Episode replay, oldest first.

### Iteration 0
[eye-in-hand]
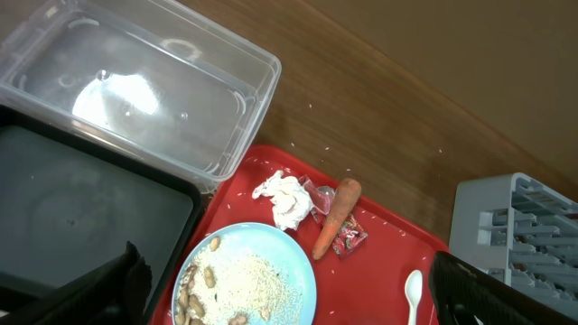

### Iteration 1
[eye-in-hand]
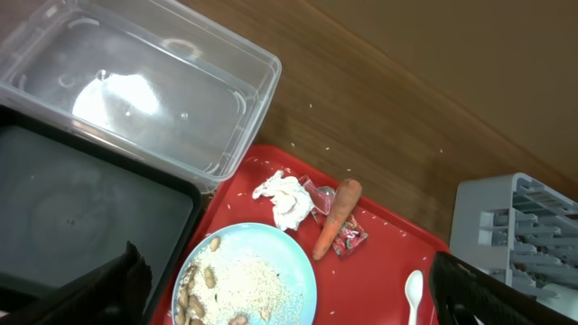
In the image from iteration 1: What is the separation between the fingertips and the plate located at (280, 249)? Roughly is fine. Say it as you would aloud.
thirty-three centimetres

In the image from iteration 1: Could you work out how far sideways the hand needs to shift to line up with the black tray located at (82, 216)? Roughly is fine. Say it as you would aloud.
twenty-five centimetres left

